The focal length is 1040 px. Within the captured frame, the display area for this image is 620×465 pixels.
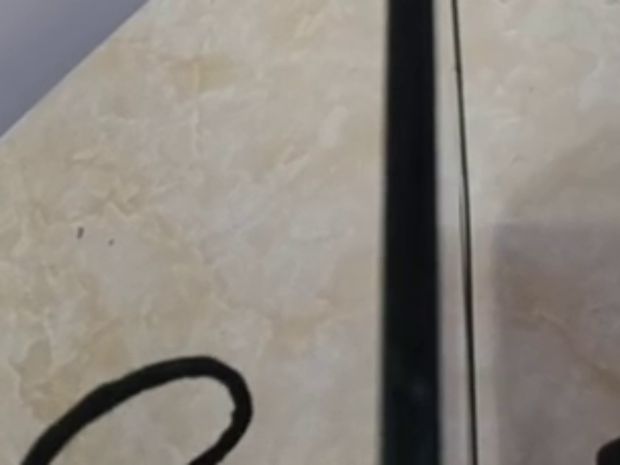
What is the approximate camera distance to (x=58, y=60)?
724 mm

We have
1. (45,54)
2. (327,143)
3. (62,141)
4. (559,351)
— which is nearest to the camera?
(559,351)

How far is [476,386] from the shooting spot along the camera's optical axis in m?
0.428

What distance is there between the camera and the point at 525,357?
16.66 inches

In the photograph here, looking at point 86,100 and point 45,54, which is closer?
point 86,100

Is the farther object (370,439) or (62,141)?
(62,141)

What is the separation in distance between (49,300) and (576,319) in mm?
305

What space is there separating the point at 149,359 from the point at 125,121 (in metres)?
0.169

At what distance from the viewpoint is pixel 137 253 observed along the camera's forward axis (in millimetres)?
565

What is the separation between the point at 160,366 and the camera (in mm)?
489

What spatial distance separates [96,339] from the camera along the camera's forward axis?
0.551 m

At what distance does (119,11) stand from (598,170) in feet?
1.307

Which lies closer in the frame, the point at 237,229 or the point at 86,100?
the point at 237,229

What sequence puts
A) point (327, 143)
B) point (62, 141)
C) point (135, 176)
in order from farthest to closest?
point (62, 141) → point (135, 176) → point (327, 143)

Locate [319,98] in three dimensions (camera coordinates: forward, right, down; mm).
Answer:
(554, 5, -71)

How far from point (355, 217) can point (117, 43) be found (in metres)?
0.250

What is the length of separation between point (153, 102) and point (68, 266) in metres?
0.111

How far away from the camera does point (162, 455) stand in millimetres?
491

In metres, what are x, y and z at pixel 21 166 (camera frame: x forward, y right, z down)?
(0.658, -0.184, -0.043)

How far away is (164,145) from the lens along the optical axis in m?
0.598

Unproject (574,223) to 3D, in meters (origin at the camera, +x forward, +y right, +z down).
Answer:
(0.442, 0.114, -0.005)

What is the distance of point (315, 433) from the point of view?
456 mm

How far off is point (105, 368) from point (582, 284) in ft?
0.828
